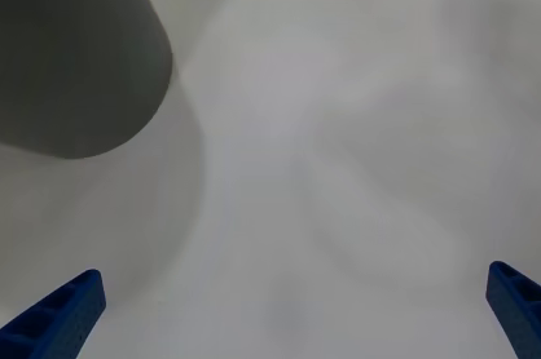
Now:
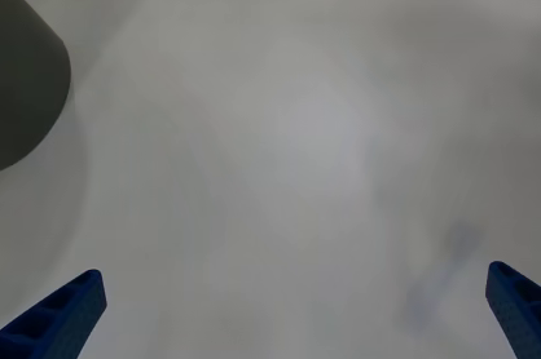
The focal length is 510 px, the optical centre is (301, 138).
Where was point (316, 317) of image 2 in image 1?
[456, 291]
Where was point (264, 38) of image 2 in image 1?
[377, 22]
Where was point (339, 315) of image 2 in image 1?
[478, 289]
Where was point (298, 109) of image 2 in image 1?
[419, 94]
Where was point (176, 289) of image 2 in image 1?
[315, 270]
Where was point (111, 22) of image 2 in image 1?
[210, 1]
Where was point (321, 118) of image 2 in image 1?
[443, 103]
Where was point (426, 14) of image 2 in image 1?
[536, 4]
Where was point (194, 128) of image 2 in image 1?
[315, 112]
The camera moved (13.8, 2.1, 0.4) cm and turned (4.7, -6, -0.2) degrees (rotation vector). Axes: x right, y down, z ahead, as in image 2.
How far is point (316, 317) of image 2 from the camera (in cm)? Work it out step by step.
In image 1: (456, 291)
Lens distortion: small
Without the rotation = (456, 291) rotated by (-4.7, 6, 0.2) degrees = (521, 346)
Shift in x = 521 - 316 = 205 px
Pixels from centre = 521 - 301 = 220 px
Depth = (focal length * move right - pixels from centre * move ahead) / shift = (510 * 13.8 - 220 * 0.4) / 205 = (7038 - 88) / 205 = 6950 / 205 = 33.9 cm
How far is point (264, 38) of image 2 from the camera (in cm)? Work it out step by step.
In image 1: (377, 22)
Lens distortion: small
Without the rotation = (377, 22) rotated by (-4.7, 6, 0.2) degrees = (431, 64)
Shift in x = 431 - 264 = 167 px
Pixels from centre = 431 - 301 = 130 px
Depth = (focal length * move right - pixels from centre * move ahead) / shift = (510 * 13.8 - 130 * 0.4) / 167 = (7038 - 52) / 167 = 6986 / 167 = 41.8 cm
